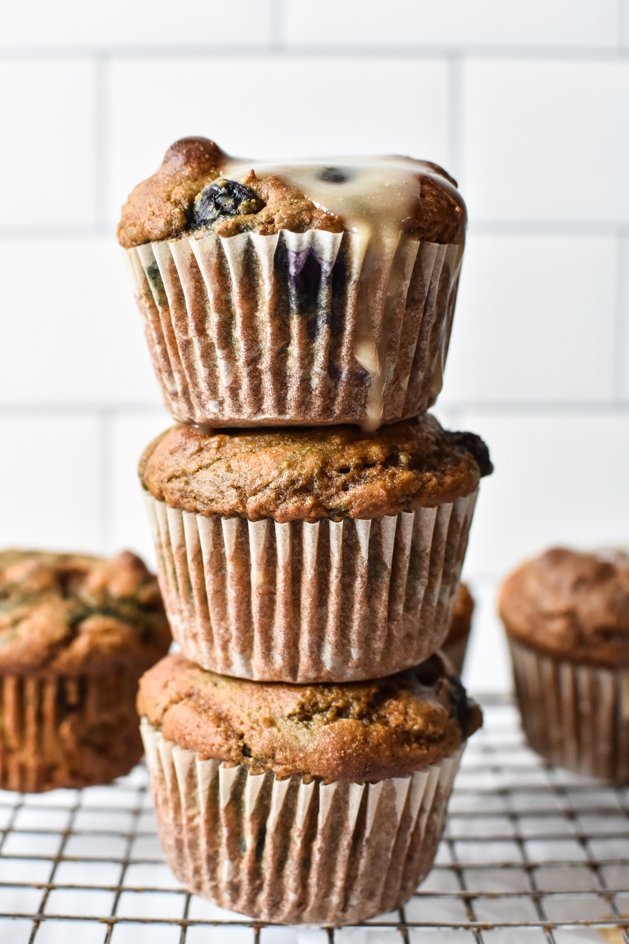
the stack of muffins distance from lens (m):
0.271
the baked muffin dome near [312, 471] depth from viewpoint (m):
0.269
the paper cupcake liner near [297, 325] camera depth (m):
0.263
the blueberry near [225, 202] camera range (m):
0.262
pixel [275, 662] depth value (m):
0.282
